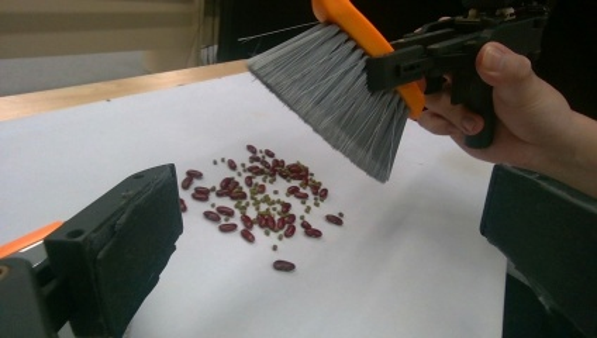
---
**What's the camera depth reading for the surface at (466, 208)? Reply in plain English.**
That's 0.370 metres.

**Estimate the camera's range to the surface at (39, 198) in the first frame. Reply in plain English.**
The surface at (39, 198) in the first frame sits about 0.248 metres away.

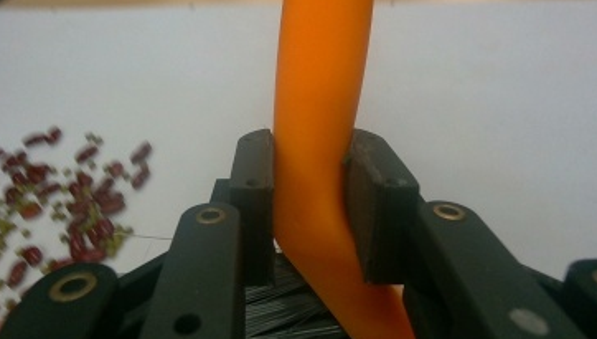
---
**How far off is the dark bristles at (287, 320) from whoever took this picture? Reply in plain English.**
Its depth is about 0.148 metres.

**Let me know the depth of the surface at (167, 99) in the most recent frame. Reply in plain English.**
Maybe 0.267 metres.

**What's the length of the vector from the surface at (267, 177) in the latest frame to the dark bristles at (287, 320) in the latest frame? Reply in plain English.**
That's roughly 0.091 metres.

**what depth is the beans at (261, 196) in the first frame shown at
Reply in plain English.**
The camera is 0.309 metres from the beans at (261, 196) in the first frame shown.

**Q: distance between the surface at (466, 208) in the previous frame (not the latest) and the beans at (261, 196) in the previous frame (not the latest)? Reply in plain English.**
~0.252 metres

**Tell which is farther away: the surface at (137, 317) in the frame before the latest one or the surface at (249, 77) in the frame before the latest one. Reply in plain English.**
The surface at (249, 77) in the frame before the latest one lies farther out.

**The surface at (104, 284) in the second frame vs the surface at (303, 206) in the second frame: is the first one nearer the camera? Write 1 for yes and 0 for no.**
1

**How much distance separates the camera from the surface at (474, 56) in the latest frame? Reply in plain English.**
0.250 metres, roughly.

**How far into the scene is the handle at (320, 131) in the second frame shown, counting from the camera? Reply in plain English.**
Roughly 0.091 metres from the viewpoint.

